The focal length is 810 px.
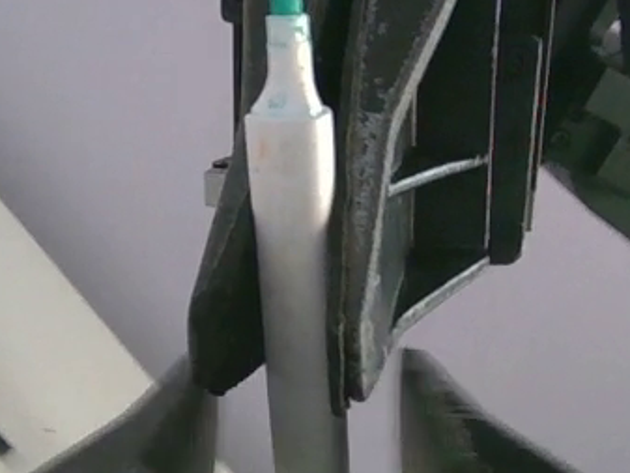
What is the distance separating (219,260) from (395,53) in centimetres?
4.6

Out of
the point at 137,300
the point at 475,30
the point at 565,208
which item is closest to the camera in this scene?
the point at 475,30

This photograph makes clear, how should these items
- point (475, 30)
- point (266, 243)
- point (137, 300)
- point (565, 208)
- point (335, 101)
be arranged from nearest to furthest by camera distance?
point (266, 243)
point (335, 101)
point (475, 30)
point (565, 208)
point (137, 300)

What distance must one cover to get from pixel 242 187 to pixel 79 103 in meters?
0.68

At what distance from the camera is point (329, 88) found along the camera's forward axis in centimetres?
13.7

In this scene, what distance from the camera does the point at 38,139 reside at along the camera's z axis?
0.77 meters

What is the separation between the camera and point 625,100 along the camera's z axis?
24.0cm

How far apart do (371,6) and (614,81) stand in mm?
129

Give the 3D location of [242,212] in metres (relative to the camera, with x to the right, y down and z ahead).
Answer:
(-0.011, -0.003, 0.118)

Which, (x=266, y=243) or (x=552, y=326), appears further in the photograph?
(x=552, y=326)

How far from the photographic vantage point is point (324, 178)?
11.3 centimetres

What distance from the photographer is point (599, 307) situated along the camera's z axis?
2.376 ft

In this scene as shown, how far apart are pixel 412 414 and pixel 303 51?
0.05m

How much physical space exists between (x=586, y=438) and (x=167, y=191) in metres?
0.45

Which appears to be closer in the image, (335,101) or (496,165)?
(335,101)

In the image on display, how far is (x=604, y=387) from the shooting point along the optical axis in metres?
0.73

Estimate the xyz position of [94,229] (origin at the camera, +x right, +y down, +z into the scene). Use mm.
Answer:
(-211, -7, 769)

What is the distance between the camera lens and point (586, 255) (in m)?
0.72

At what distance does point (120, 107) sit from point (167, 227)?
4.68 inches

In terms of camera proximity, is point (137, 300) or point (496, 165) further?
point (137, 300)

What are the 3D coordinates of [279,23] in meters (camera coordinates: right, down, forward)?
(-0.005, -0.029, 0.112)

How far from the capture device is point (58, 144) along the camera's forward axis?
0.76 meters

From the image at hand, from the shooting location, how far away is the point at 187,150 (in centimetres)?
75.1
